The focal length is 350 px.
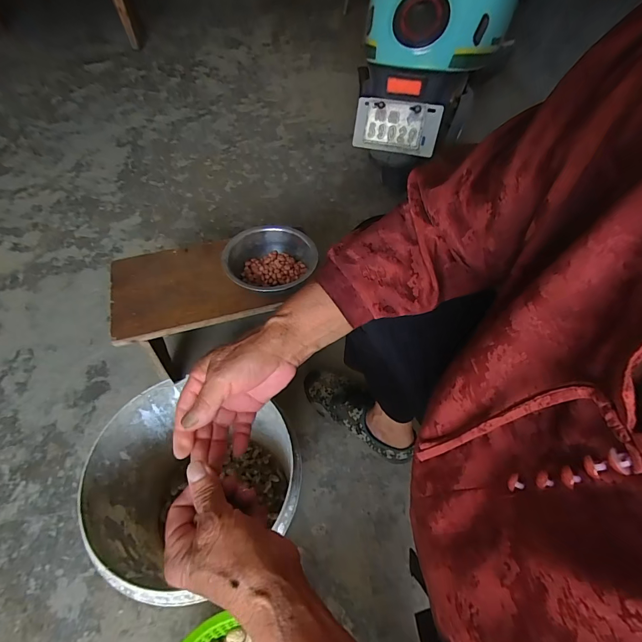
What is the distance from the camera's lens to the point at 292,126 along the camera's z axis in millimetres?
1535

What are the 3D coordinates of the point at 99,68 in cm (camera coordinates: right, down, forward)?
(-120.6, -137.4, 192.3)

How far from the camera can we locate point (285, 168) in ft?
4.305

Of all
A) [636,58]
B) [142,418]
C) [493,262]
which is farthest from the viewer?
[142,418]

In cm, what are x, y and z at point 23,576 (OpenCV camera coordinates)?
(-48.1, 41.3, 57.3)

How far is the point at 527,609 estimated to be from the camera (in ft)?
0.597

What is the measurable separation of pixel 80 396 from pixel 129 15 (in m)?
2.295

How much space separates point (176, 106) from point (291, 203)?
0.945 m

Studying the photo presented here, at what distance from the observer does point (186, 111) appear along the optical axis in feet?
5.316

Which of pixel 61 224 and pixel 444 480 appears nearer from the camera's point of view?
pixel 444 480

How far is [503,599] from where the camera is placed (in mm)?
194

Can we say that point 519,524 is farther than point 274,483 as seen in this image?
No

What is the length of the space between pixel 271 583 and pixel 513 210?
314 mm

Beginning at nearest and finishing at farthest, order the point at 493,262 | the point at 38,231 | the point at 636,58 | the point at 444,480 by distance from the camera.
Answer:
the point at 636,58, the point at 444,480, the point at 493,262, the point at 38,231

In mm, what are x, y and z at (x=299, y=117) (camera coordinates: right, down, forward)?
(-97, -911, 1586)

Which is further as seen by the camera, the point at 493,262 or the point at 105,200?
the point at 105,200

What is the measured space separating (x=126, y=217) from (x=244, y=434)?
1043 mm

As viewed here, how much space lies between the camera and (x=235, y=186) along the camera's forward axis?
123.6 centimetres

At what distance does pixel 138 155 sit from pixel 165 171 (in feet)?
0.585

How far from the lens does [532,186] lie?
0.260 meters

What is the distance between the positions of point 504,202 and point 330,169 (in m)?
1.151

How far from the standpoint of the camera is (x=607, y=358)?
183 mm

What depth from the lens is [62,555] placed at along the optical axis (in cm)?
59.3
